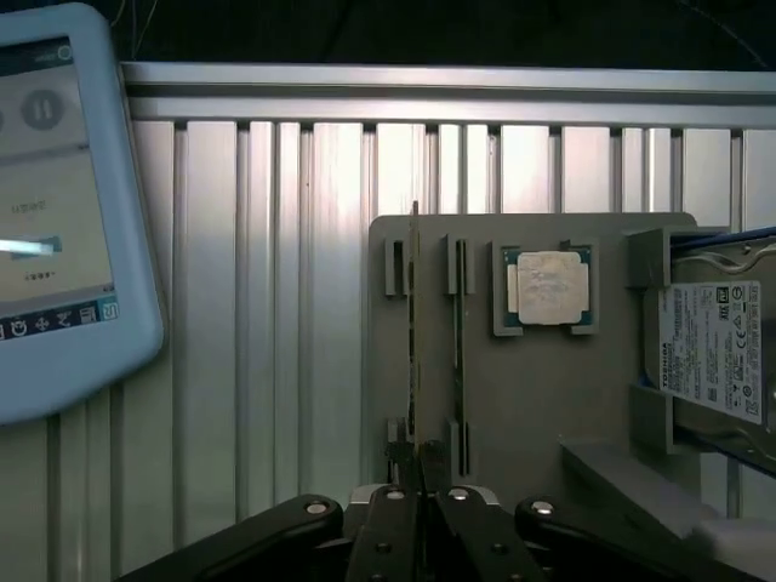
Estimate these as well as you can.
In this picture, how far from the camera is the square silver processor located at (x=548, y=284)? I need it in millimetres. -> 283 mm
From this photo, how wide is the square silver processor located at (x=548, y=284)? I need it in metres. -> 0.05 m
